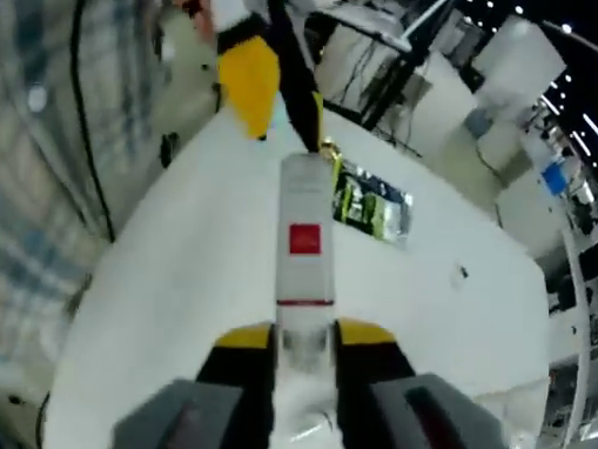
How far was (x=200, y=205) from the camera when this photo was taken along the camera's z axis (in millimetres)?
267

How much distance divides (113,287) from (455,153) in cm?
305.2

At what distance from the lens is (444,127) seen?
1.589 meters

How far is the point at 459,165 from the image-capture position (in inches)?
88.34

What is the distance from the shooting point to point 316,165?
0.131m

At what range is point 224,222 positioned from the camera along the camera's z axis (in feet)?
0.884

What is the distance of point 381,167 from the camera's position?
0.421 meters

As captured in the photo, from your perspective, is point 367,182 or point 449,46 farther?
point 449,46

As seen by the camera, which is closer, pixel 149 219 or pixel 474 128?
pixel 149 219

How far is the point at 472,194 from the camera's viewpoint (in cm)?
206.7

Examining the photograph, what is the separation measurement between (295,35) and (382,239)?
0.925 feet

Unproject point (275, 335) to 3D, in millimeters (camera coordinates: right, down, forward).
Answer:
(-11, 52, 107)

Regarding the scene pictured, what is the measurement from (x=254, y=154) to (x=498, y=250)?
2.014 ft

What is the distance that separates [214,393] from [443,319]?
0.374m

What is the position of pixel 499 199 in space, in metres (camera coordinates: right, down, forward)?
(2.332, -0.261, 2.151)

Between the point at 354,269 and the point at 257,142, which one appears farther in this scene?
the point at 257,142

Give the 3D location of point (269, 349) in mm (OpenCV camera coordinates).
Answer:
(-12, 49, 87)

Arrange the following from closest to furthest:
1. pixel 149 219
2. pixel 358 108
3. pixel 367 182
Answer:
pixel 149 219
pixel 367 182
pixel 358 108

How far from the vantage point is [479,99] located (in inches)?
111.37

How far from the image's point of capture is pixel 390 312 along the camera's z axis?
0.954ft

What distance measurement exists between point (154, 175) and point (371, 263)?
301 mm

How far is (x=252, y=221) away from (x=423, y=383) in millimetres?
251

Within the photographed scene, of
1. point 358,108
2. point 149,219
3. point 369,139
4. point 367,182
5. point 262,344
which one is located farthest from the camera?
point 358,108
